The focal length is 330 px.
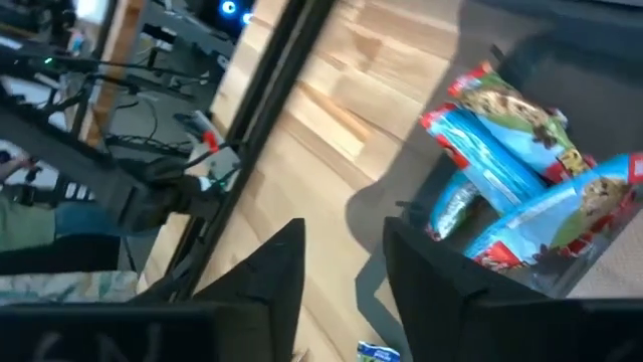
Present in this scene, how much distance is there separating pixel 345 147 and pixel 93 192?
1.025ft

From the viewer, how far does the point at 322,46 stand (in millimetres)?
413

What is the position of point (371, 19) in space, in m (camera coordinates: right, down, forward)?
(0.059, -0.176, 0.363)

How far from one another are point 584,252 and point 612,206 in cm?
5.8

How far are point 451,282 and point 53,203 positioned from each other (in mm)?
1790

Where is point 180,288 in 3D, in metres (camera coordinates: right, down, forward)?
(-0.227, 0.181, 0.534)

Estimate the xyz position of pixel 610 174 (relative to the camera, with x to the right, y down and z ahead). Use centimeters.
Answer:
(14.4, -0.2, 16.0)

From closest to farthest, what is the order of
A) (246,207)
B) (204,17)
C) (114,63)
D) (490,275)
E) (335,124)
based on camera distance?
(490,275), (335,124), (246,207), (114,63), (204,17)

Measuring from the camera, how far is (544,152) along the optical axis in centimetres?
20.1

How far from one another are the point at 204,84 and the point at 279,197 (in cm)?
171.7

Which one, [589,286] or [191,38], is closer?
[589,286]

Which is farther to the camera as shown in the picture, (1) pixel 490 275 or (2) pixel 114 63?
(2) pixel 114 63

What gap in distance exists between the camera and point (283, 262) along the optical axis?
7.3 centimetres

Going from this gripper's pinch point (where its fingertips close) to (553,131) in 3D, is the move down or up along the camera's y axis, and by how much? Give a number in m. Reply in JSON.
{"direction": "up", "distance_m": 0.047}

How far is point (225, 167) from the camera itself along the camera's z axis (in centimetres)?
47.6

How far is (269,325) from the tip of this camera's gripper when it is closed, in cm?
5.6

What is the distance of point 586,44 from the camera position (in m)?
0.22

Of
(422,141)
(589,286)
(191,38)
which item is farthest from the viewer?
(191,38)

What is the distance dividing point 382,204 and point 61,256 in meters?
3.37

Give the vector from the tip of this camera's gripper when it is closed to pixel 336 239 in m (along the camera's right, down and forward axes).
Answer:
(0.008, 0.049, 0.248)

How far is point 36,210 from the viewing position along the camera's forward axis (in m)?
1.41

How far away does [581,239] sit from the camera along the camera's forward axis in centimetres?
18.3

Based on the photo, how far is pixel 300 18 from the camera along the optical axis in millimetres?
428

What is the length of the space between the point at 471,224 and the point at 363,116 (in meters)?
0.16

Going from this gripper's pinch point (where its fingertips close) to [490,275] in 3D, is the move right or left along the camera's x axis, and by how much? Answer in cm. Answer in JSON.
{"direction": "right", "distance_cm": 2.5}

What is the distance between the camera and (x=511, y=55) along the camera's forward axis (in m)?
0.26
